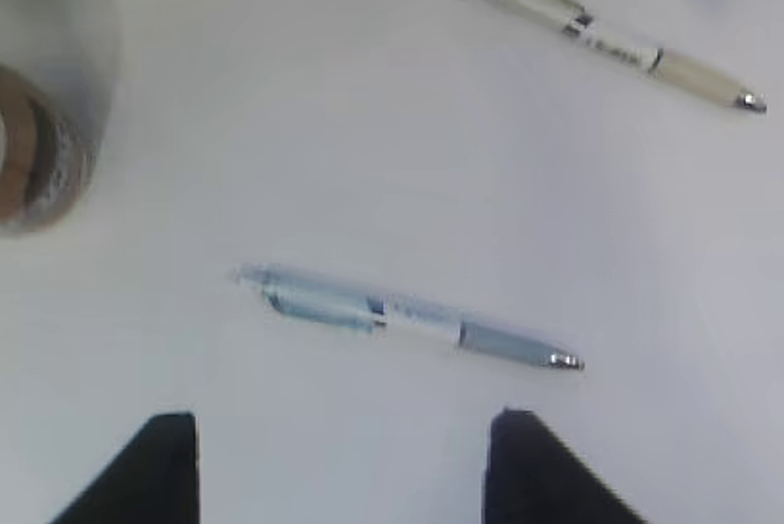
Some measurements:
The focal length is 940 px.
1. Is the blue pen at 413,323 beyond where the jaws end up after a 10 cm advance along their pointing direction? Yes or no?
yes
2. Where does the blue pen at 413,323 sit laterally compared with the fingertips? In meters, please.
right by 0.032
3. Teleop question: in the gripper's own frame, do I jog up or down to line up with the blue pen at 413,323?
down
